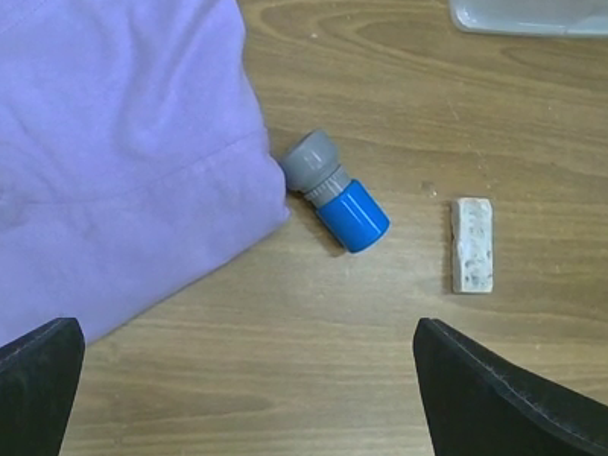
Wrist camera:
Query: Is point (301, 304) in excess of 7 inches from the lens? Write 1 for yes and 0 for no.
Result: 1
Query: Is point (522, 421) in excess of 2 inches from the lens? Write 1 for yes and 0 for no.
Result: 1
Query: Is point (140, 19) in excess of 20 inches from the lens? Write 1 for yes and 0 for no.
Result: 0
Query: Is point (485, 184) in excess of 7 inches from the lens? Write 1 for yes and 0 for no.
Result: 1
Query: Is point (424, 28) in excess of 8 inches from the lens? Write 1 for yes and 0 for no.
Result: 1
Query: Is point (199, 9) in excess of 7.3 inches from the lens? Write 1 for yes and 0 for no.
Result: 1
